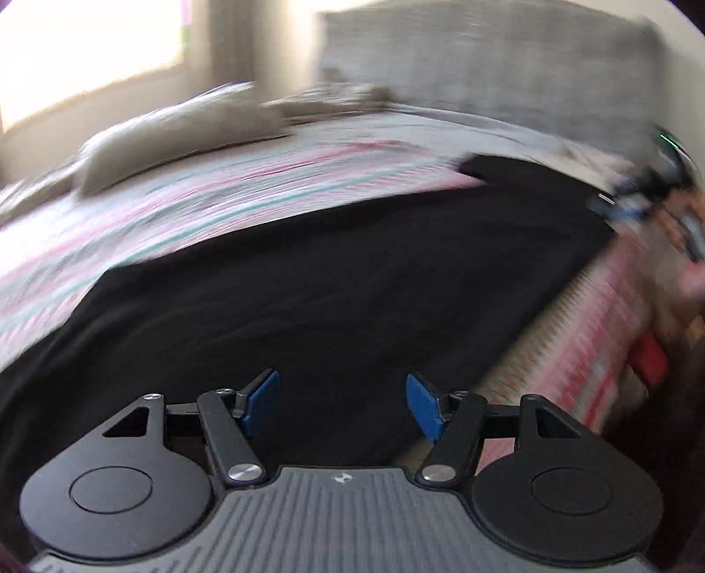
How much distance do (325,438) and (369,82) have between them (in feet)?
5.171

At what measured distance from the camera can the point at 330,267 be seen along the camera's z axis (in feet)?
0.975

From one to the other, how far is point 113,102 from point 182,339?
2.334 metres

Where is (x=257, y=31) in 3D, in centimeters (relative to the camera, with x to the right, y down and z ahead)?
(-64.9, -204.7, 179.6)

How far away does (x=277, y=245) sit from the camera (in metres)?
0.323

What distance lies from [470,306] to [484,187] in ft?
1.076

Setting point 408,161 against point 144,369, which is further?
point 408,161

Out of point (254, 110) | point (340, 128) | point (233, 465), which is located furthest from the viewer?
point (340, 128)

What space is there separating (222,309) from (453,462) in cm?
22.2

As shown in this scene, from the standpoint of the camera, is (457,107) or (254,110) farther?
(457,107)

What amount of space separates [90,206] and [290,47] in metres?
1.928

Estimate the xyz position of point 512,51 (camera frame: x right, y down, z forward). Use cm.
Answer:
(60.5, -89.4, 80.2)

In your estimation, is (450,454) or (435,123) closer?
(450,454)

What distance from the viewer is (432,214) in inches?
15.28

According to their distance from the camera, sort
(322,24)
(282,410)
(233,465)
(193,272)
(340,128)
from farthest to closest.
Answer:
(322,24) → (340,128) → (193,272) → (282,410) → (233,465)

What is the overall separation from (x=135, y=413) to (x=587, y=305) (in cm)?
36.0

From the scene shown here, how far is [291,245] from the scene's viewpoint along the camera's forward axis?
32.5cm

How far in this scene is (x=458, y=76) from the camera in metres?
0.993

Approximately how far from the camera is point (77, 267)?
32.8 centimetres

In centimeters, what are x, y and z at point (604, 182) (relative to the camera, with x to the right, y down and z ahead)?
(67.1, -30.7, 60.5)

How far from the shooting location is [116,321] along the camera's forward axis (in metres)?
0.222

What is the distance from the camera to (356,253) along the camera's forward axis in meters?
0.316

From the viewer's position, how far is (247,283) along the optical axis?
274 millimetres
